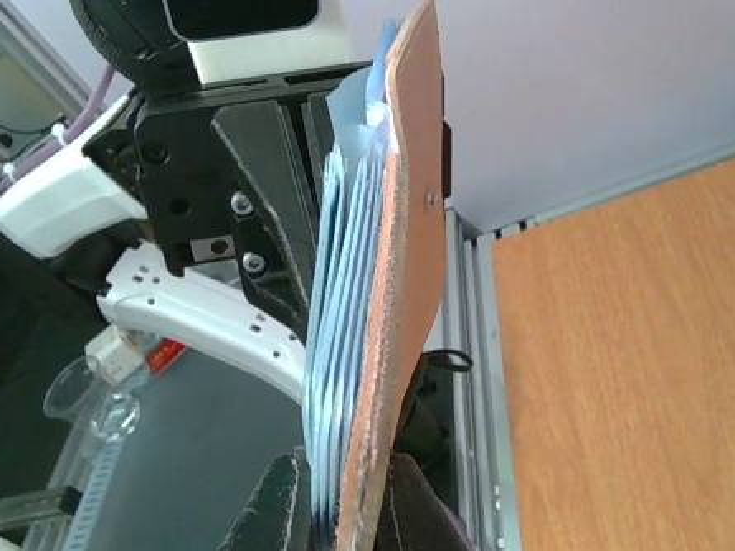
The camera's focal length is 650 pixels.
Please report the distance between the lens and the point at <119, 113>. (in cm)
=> 33.4 cm.
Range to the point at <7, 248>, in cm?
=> 46.1 cm.
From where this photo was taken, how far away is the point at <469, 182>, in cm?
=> 76.3 cm.
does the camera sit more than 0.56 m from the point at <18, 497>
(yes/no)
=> Yes.
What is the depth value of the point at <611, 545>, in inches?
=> 18.3 in.
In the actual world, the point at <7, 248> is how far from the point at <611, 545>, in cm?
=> 48.3 cm.
